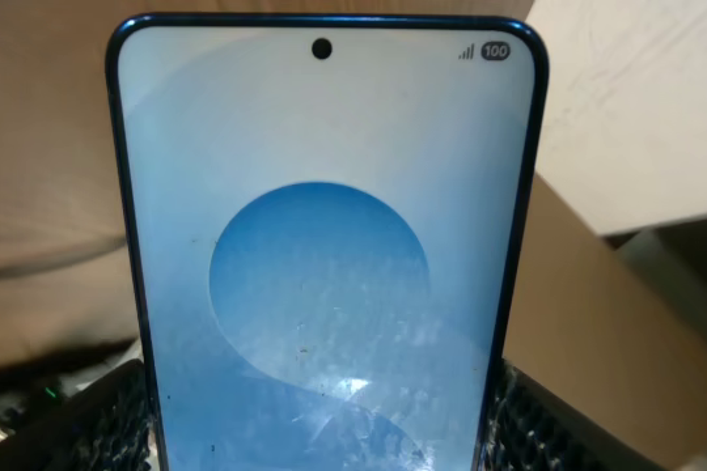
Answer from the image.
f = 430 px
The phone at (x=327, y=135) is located 2.2 inches from the end effector's fingertips.
